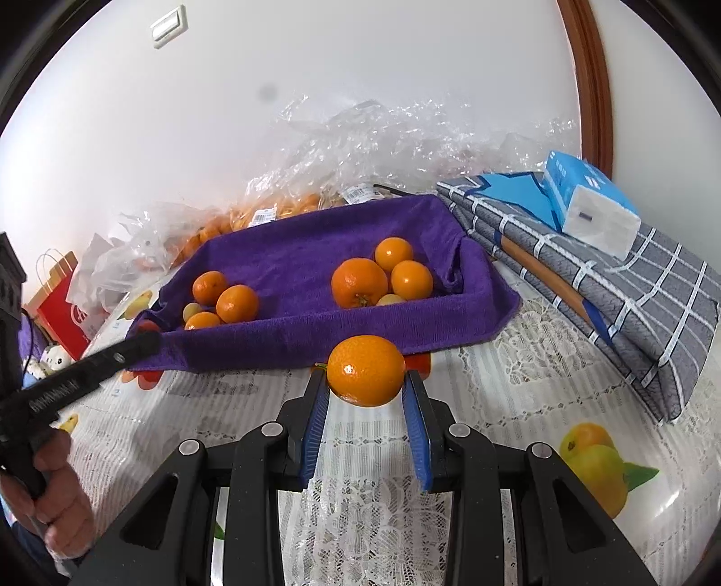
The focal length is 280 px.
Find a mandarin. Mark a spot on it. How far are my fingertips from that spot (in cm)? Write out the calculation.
Where the fingertips would meet: at (367, 383), depth ≈ 12.9 cm
Mandarin: at (411, 281), depth ≈ 19.8 cm
Ahead = object depth − fingertip depth = 19.8 − 12.9 = 6.9 cm
Right of the fingertips ≈ 3.2 cm
Down from the fingertips ≈ -5.5 cm
Distance = √(ahead² + right² + down²) = √(6.9² + 3.2² + (-5.5)²) = 9.4 cm
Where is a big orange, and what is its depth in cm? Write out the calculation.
Location: (366, 369)
Edges: (326, 371), (404, 371)
Span in pixels = 404 − 326 = 78 px
True span ≈ 3.2 cm
Distance from the camera = focal length × true span / span in pixels = 280 × 3.2 / 78 = 11.5 cm
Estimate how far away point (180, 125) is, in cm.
37.4
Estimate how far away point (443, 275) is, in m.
0.213
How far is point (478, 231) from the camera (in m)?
0.254
